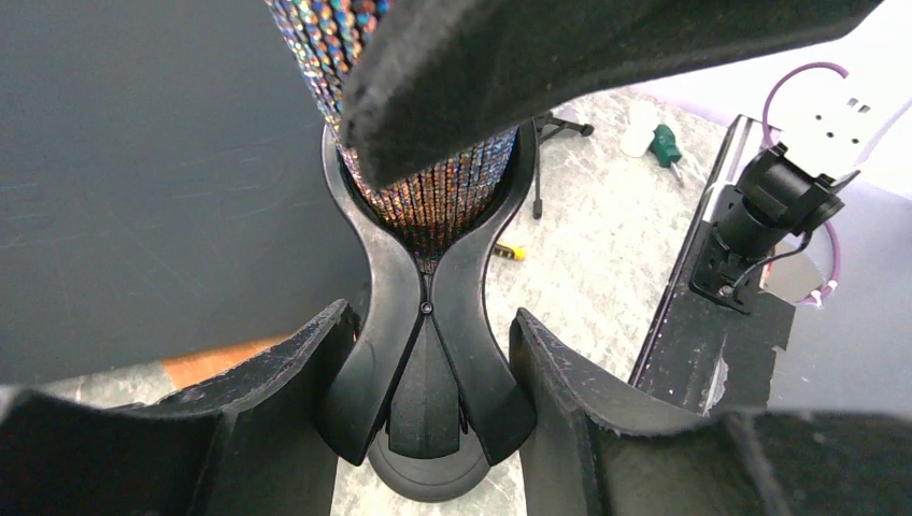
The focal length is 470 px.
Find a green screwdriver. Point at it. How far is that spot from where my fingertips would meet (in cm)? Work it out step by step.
Where the fingertips would meet: at (435, 315), depth ≈ 14.9 cm
Green screwdriver: at (663, 147), depth ≈ 62.8 cm
Forward = object depth − fingertip depth = 62.8 − 14.9 = 47.9 cm
Right of the fingertips ≈ 28.9 cm
Down from the fingertips ≈ -17.1 cm
Distance = √(forward² + right² + down²) = √(47.9² + 28.9² + (-17.1)²) = 58.5 cm
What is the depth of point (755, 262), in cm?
52.5
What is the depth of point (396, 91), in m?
0.036
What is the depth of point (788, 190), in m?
0.445
